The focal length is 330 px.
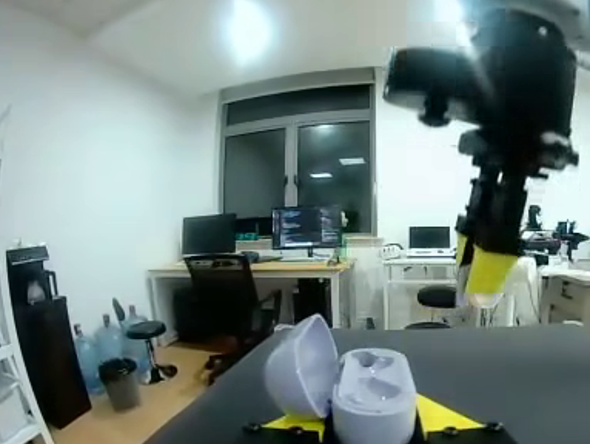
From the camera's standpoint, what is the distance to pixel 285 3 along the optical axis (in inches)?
74.01

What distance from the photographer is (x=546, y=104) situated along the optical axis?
0.425 ft

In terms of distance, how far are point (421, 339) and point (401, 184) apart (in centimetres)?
239.6

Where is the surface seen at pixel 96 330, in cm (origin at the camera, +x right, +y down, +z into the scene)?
(-152.1, 69.3, 198.1)

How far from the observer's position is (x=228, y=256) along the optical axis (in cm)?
194.6

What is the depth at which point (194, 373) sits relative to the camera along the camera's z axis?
7.015ft

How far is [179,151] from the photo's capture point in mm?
3084

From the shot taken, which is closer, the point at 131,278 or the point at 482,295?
the point at 482,295

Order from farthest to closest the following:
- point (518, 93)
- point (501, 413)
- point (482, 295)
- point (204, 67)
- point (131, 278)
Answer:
point (204, 67) > point (131, 278) > point (501, 413) > point (482, 295) > point (518, 93)

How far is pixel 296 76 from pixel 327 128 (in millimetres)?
662

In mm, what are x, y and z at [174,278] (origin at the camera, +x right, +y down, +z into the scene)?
(-1158, 481, 2907)

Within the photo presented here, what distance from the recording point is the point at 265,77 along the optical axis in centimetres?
305.1

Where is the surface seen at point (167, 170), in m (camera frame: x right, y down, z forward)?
(-1.235, -0.518, 2.919)

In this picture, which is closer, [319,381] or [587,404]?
[319,381]

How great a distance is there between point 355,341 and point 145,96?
2.91 m

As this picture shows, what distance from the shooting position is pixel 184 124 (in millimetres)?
3129

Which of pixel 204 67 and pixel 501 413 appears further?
pixel 204 67

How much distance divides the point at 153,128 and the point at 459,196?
2.83 m

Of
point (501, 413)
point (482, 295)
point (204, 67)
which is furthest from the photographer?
point (204, 67)

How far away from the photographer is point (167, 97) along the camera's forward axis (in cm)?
288.6

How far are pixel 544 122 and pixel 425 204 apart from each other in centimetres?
273.8

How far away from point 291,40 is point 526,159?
268.7 cm

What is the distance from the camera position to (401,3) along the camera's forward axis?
5.856 ft
